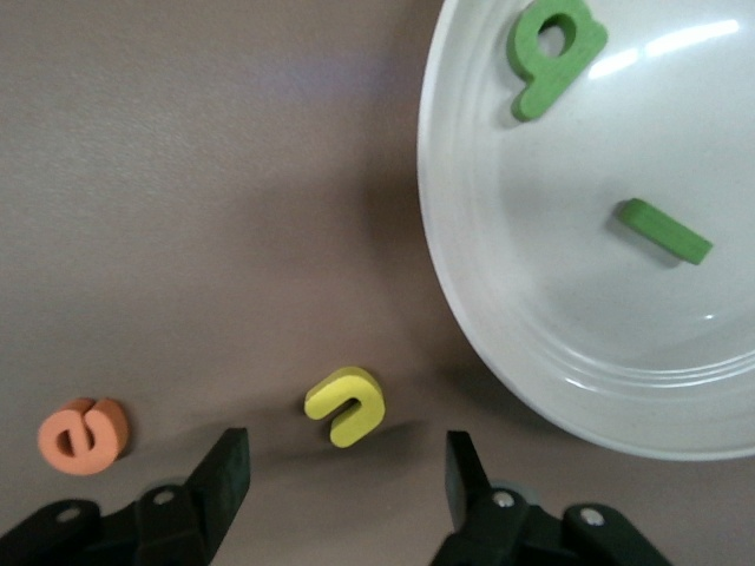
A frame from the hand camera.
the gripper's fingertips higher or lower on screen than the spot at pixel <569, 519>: higher
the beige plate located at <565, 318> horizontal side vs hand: right
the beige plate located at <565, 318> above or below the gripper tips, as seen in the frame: above
